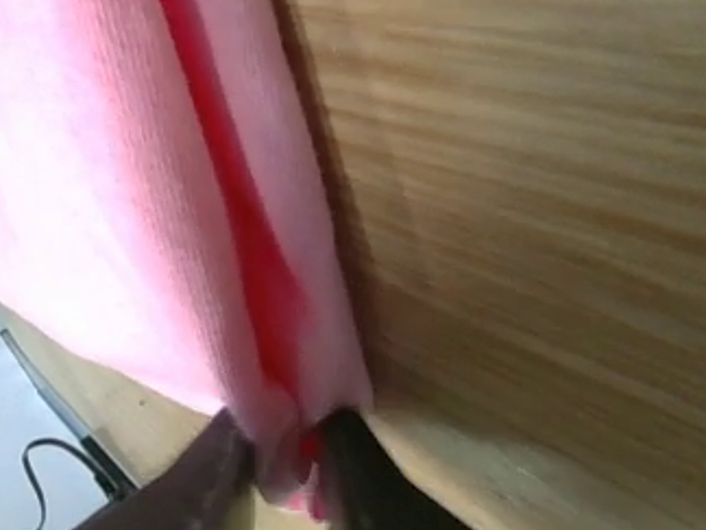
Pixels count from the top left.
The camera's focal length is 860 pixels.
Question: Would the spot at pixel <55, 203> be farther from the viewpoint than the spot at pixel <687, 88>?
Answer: Yes.

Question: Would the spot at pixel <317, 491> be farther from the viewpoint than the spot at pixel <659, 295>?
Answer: Yes.

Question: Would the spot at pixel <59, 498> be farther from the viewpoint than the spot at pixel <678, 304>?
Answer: Yes.

